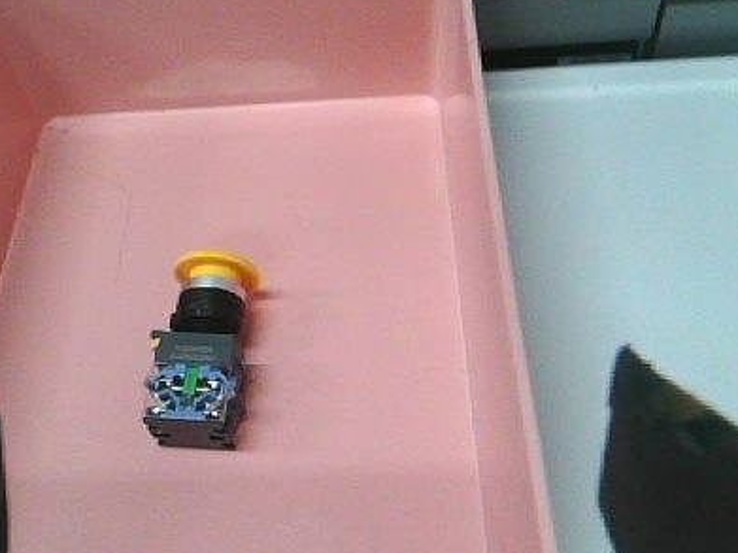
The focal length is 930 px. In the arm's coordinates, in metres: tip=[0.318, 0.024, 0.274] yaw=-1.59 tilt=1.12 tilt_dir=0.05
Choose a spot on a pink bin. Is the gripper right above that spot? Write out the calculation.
Pink bin: at (510, 335)
Going straight down, the gripper lands: below the picture
Offset right in the picture ≈ 0.048 m
Offset up in the picture ≈ 0.111 m
Picture right, in the arm's axes = (cos(yaw), sin(yaw)) = (cos(-1.59), sin(-1.59)) = (-0.019, -1.000)
Picture up, in the arm's axes = (-sin(yaw), cos(yaw)) = (1.000, -0.019)
Move = offset right × picture right + offset up × picture up = 0.048 × (-0.019, -1.000) + 0.111 × (1.000, -0.019) = (0.110, -0.050) m
New position = tip + move = (0.318, 0.024) + (0.110, -0.050) = (0.428, -0.026) m
Distance to move = √(0.110² + (-0.050)²) = 0.121 m
Lined up (within 0.02 m)? 0.121 ≥ 0.02, so no
